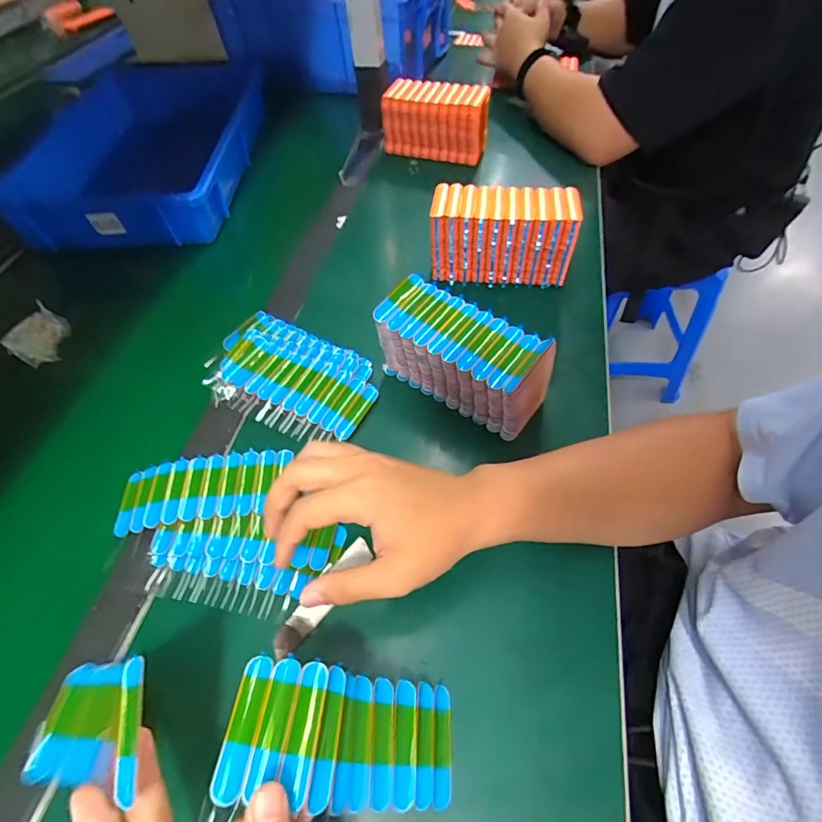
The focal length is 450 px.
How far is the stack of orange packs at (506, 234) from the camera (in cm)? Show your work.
Endpoints: (430, 230), (578, 235)
Actual span ~ 17.1 cm
Apparent span = sqrt((578 - 430)**2 + (235 - 230)**2) = 148 px
Distance from the camera = focal length * actual span / apparent span = 450 * 17.1 / 148 = 52.0 cm
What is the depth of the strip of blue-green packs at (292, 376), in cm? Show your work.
Endpoints: (223, 341), (372, 406)
Actual span ~ 16.6 cm
Apparent span = sqrt((372 - 223)**2 + (406 - 341)**2) = 163 px
Distance from the camera = focal length * actual span / apparent span = 450 * 16.6 / 163 = 45.8 cm
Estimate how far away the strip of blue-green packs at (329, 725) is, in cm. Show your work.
Endpoints: (226, 730), (451, 748)
Actual span ~ 12.8 cm
Apparent span = sqrt((451 - 226)**2 + (748 - 730)**2) = 226 px
Distance from the camera = focal length * actual span / apparent span = 450 * 12.8 / 226 = 25.5 cm
